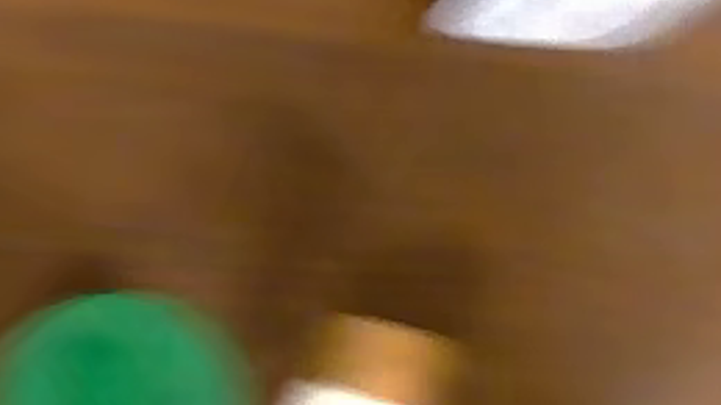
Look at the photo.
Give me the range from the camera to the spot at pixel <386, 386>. 30.3 cm
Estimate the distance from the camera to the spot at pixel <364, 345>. 30.6 cm
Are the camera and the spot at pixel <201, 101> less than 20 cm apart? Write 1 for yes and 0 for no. 0
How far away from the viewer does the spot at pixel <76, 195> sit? 31.3 cm
